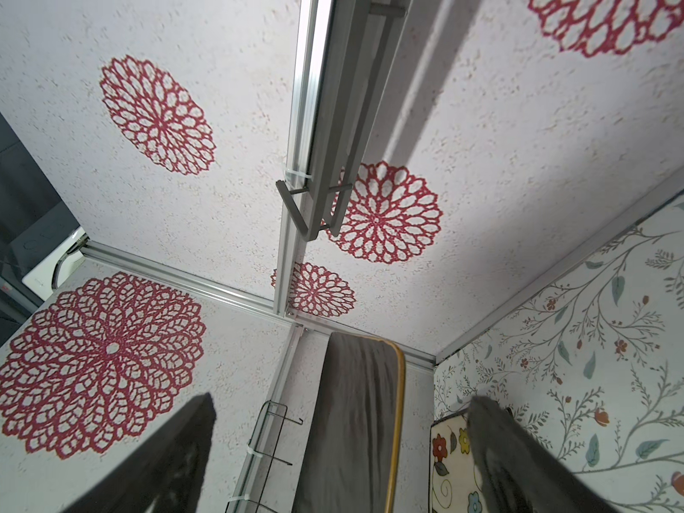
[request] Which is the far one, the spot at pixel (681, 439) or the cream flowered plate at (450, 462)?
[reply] the cream flowered plate at (450, 462)
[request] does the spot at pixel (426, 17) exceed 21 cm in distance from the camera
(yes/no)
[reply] yes
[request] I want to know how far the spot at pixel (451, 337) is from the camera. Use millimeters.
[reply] 693 mm
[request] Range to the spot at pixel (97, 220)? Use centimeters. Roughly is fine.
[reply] 67 cm
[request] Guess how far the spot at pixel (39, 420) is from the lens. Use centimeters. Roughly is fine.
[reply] 56 cm
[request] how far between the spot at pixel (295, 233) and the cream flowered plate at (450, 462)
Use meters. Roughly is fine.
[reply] 0.45 m
